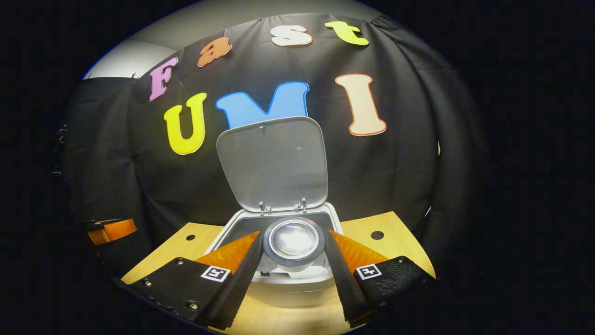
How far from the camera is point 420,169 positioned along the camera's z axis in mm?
508

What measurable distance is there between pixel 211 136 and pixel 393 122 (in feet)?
2.415

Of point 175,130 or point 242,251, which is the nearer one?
point 242,251

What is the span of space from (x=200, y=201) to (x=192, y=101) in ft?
1.721

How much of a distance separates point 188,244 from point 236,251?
65.4 centimetres

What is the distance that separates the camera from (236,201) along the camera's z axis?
582 mm

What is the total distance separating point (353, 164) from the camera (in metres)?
0.533

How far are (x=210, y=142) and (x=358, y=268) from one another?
618mm

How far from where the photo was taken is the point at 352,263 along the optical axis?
0.265 feet

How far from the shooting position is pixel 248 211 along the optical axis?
298 millimetres

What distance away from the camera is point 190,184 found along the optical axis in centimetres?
56.8

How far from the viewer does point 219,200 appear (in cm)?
58.3

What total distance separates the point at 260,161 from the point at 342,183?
386 millimetres

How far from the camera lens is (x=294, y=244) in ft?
0.403

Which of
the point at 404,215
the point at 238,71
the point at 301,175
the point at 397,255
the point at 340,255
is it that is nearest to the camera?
the point at 340,255

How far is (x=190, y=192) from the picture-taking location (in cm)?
57.8

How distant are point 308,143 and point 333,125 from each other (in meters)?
0.295

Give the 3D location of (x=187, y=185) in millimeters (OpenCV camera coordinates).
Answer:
(-515, 77, 569)

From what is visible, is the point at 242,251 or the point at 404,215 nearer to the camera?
the point at 242,251

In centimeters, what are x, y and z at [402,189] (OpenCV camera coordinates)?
(48.9, 9.4, 54.8)

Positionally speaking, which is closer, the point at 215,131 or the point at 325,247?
the point at 325,247

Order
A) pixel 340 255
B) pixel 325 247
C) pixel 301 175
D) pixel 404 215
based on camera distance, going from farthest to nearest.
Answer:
pixel 404 215 > pixel 301 175 > pixel 325 247 > pixel 340 255

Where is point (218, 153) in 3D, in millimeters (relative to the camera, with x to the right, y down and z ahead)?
(-145, -37, 253)
